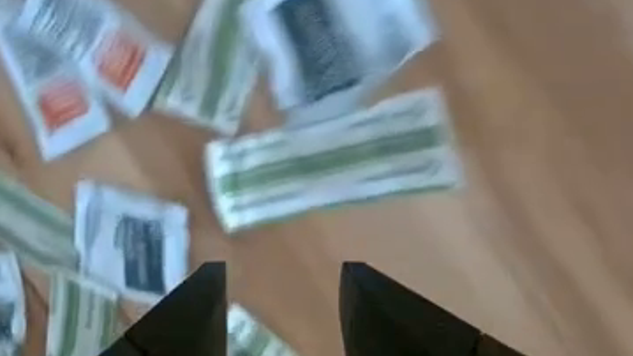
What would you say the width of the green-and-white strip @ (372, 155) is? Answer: ~0.030 m
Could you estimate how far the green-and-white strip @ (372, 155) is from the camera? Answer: ~0.198 m
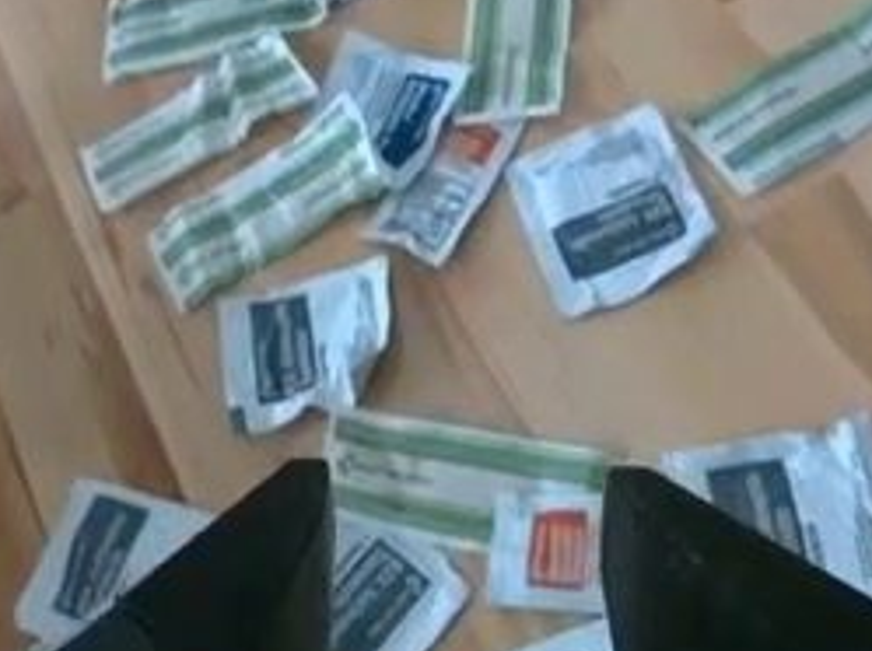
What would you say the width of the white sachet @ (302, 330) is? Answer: ~0.054 m
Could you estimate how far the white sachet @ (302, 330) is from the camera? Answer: ~0.347 m
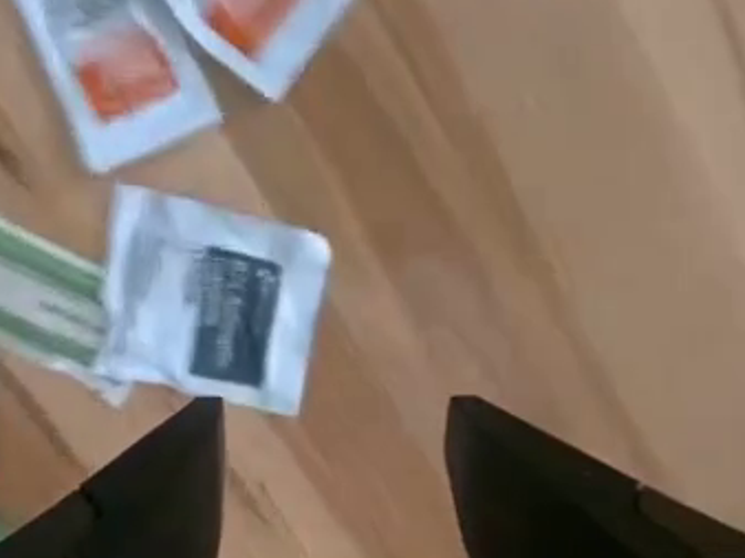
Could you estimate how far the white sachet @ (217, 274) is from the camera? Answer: ~0.182 m
